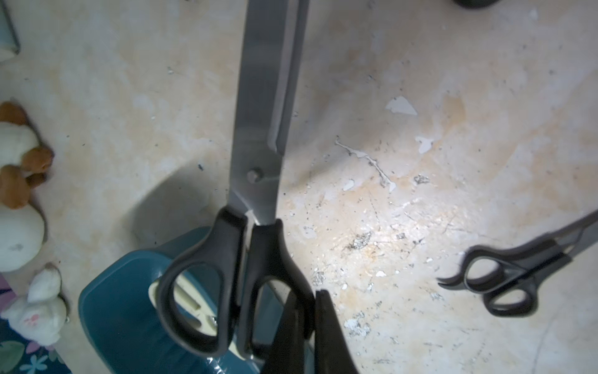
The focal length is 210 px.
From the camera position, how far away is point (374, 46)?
0.446ft

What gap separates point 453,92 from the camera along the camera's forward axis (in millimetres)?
131

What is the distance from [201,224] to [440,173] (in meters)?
0.212

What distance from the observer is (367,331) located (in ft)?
0.621

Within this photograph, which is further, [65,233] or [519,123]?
[65,233]

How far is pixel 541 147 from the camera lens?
12.6cm

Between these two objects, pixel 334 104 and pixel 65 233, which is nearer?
pixel 334 104

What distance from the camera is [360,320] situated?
189mm

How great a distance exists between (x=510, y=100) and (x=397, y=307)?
158 millimetres

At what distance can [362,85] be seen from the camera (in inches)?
5.64

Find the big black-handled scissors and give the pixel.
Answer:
(258, 181)

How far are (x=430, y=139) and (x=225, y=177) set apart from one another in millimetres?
164

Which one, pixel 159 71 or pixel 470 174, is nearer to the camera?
pixel 470 174

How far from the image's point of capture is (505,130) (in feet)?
0.421

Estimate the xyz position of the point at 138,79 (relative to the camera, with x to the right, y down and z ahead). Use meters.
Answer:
(-0.150, -0.088, 0.190)

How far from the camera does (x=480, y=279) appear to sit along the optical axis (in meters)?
0.152

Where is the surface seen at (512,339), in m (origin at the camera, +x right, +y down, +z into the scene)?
(0.157, 0.109, 0.158)

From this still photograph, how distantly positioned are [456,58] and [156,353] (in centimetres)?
35.7
